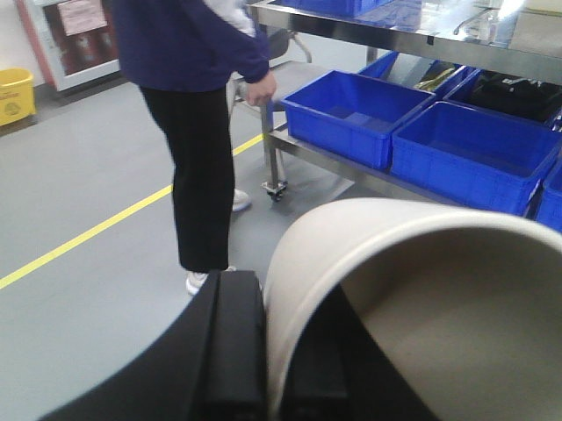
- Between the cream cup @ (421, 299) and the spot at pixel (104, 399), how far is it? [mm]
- around 106 millimetres
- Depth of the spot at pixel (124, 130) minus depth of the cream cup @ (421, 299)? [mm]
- around 2656 millimetres
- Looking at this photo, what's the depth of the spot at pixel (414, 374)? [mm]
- around 135 millimetres
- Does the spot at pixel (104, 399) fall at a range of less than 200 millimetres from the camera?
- yes
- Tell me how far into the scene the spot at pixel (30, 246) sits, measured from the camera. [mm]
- around 1932 millimetres
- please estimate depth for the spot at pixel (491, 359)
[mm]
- around 120 millimetres
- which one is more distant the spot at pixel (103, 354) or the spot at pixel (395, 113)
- the spot at pixel (395, 113)
